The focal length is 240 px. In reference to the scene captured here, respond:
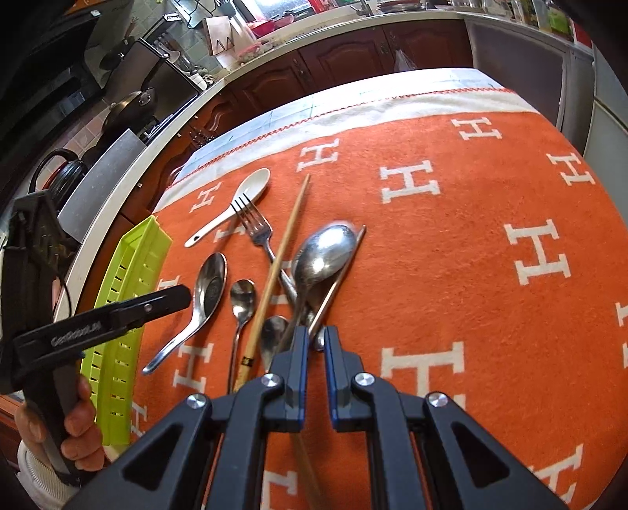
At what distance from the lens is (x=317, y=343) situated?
0.446 feet

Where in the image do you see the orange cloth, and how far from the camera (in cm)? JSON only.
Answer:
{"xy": [490, 196], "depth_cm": 13.5}

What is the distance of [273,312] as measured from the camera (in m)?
0.164

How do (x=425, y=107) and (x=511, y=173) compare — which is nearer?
(x=511, y=173)

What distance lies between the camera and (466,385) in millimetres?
93

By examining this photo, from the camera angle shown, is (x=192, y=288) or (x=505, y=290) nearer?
(x=505, y=290)

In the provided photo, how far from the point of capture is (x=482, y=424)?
7.8 cm

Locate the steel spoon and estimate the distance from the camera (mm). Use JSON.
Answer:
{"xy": [326, 251], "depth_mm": 159}

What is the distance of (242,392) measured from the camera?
0.071 metres

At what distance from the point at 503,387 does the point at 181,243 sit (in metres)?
0.341

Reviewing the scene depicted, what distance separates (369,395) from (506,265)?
0.375ft

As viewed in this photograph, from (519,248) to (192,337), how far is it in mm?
259

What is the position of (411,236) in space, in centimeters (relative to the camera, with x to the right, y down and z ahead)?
(6.3, -2.2, 14.8)

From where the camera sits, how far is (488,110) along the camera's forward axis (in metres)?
0.177

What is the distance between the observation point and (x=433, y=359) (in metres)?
0.108

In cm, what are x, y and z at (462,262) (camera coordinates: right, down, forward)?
(8.9, -0.5, 12.5)

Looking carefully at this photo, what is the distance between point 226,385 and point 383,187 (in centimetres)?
19.2

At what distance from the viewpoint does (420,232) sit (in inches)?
5.78

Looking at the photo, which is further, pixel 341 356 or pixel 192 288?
pixel 192 288
